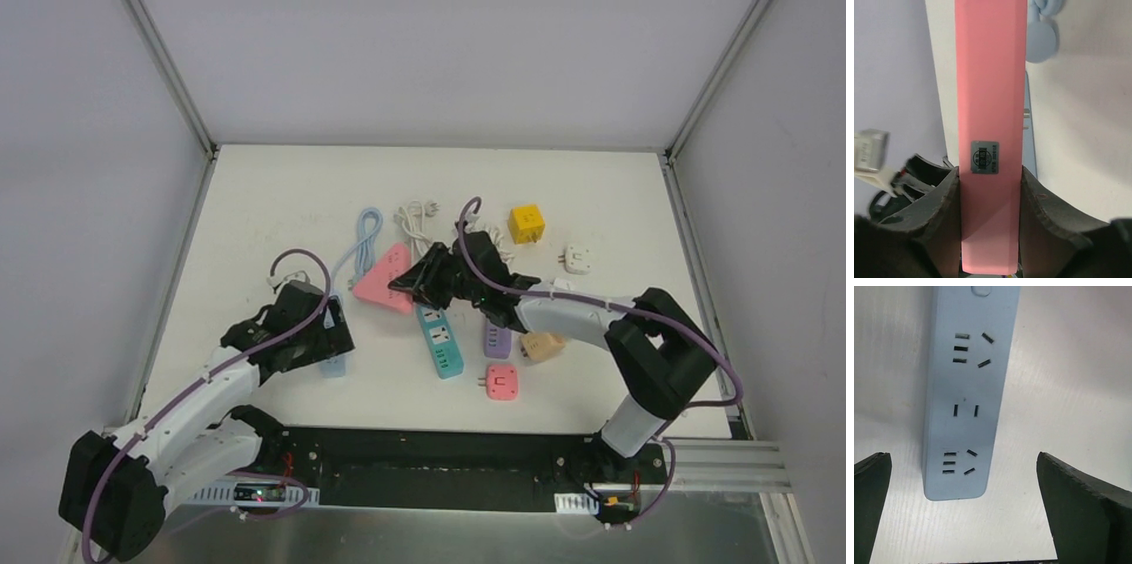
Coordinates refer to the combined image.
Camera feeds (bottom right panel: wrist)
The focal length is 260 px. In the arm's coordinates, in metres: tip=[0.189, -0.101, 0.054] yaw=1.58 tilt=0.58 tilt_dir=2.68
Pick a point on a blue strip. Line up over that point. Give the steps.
Blue strip: at (966, 402)
Spot straight below the gripper: (951, 442)
Gap right in the image ≈ 0.009 m
Gap up in the image ≈ 0.027 m
Image right, in the arm's axes = (cos(yaw), sin(yaw)) = (cos(1.58), sin(1.58)) = (-0.009, 1.000)
Image up, in the arm's axes = (-sin(yaw), cos(yaw)) = (-1.000, -0.009)
Move = gap right × image right + gap up × image up = 0.009 × (-0.009, 1.000) + 0.027 × (-1.000, -0.009) = (-0.027, 0.009) m
New position = tip + move = (0.189, -0.101) + (-0.027, 0.009) = (0.162, -0.092) m
Distance to move = √((-0.027)² + 0.009²) = 0.028 m
Already lined up (within 0.02 m)? 0.028 ≥ 0.02, so no
